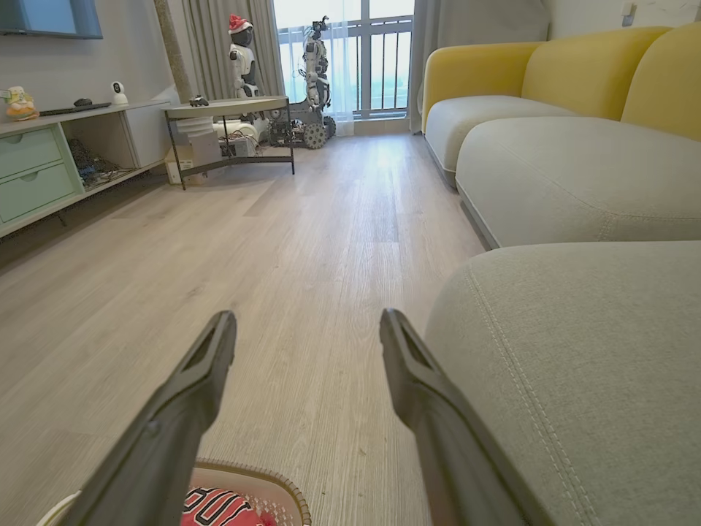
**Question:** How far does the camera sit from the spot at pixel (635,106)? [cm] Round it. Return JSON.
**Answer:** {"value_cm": 148}

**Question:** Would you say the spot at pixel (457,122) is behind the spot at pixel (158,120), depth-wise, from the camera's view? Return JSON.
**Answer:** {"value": false}

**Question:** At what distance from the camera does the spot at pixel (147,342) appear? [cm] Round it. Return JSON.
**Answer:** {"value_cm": 89}

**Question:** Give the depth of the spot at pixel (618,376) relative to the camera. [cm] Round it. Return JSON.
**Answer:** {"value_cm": 30}

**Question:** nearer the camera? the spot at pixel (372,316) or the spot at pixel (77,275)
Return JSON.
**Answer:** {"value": "spot at pixel (372,316)"}

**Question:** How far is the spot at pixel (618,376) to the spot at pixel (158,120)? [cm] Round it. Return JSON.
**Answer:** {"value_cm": 245}

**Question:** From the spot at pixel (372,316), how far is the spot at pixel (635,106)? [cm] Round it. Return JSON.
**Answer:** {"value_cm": 135}

